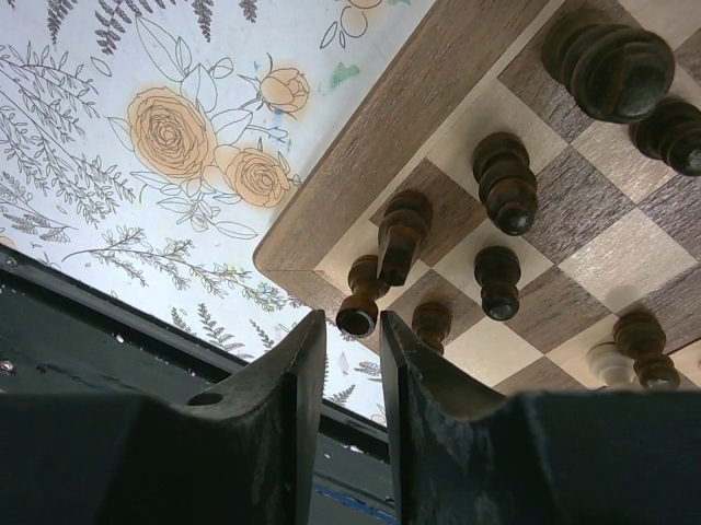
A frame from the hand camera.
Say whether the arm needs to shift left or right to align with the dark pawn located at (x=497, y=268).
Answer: right
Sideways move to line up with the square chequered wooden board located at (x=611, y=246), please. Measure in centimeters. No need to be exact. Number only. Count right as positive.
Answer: +9
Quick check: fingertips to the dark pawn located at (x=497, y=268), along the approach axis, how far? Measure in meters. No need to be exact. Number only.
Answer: 0.01
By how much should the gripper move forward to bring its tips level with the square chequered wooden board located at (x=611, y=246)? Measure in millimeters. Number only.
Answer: 14
